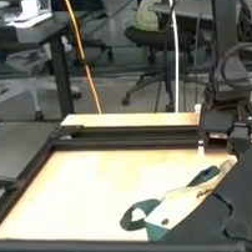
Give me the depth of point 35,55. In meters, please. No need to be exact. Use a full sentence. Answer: Seen from the camera, point 35,55 lies at a depth of 3.2 meters.
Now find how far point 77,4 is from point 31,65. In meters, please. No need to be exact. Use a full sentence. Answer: distance from point 31,65 to point 77,4 is roughly 0.8 meters
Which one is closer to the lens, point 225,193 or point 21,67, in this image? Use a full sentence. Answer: Of point 225,193 and point 21,67, the shallower in depth is point 225,193.
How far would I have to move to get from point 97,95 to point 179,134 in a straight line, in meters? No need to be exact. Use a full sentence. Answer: Between point 97,95 and point 179,134, the distance is 2.6 meters.
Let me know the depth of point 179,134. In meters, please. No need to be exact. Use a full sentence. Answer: The camera sees point 179,134 at a depth of 0.9 meters.
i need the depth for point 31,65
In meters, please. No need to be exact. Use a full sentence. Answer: The camera depth at point 31,65 is 3.2 meters.
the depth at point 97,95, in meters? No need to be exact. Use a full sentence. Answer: The depth of point 97,95 is 3.4 meters.
